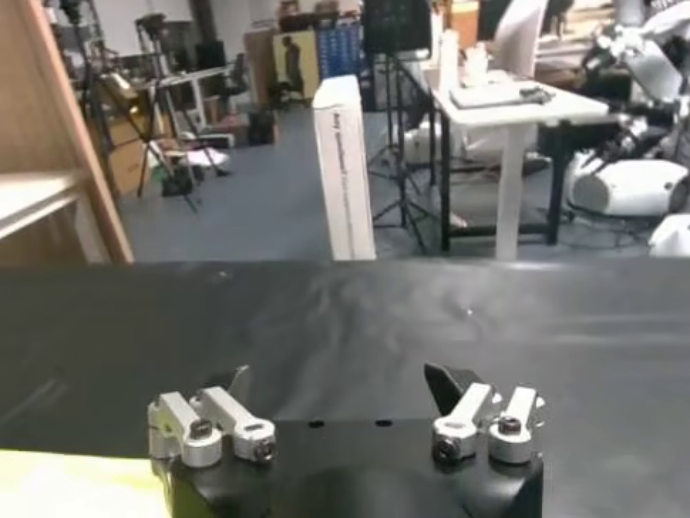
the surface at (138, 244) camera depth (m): 2.86
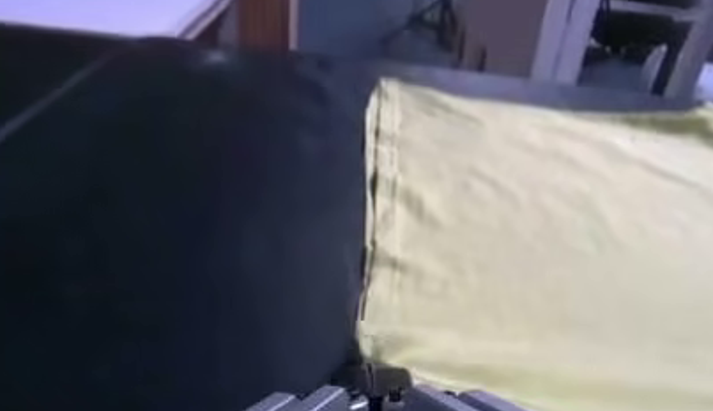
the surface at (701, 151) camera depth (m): 0.63
